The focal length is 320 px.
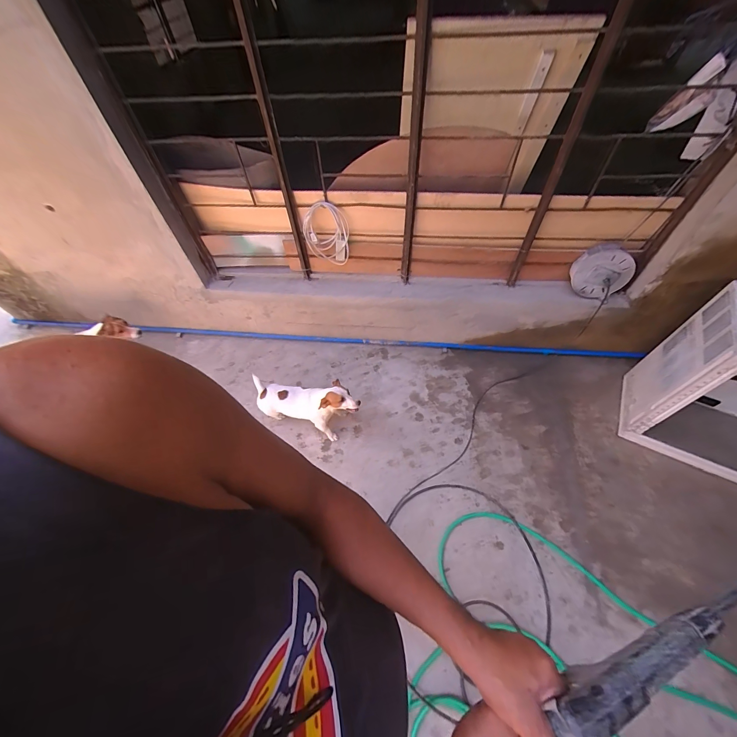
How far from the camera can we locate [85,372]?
0.165m

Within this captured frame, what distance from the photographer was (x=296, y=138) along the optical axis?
119.6 cm

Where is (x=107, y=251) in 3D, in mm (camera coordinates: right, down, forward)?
(-1226, -547, 1523)

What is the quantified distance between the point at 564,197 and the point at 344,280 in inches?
39.76

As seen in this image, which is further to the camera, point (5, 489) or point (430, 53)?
point (430, 53)

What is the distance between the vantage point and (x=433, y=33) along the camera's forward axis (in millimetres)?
907

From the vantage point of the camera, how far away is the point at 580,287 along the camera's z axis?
1.511 metres

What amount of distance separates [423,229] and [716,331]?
1154 mm

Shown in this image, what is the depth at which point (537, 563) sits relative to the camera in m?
1.274

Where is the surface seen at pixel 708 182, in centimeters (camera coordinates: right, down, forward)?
(117.9, -64.5, 112.5)

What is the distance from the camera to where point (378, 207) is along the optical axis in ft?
4.551

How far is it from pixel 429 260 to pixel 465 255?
0.535 feet

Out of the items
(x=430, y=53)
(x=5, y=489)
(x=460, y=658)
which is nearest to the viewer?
(x=5, y=489)

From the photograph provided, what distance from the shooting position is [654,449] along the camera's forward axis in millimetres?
1467

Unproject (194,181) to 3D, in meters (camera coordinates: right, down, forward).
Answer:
(-0.720, -0.774, 1.344)

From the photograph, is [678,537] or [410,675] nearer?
[410,675]

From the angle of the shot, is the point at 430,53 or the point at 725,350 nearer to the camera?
the point at 430,53

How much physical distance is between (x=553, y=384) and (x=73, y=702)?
202.6cm

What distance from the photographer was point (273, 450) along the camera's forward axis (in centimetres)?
32.3

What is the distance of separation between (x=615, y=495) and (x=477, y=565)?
2.274ft

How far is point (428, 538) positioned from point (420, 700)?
0.480m

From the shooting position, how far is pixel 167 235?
1.432m

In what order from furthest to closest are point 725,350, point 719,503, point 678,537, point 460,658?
point 719,503 → point 678,537 → point 725,350 → point 460,658
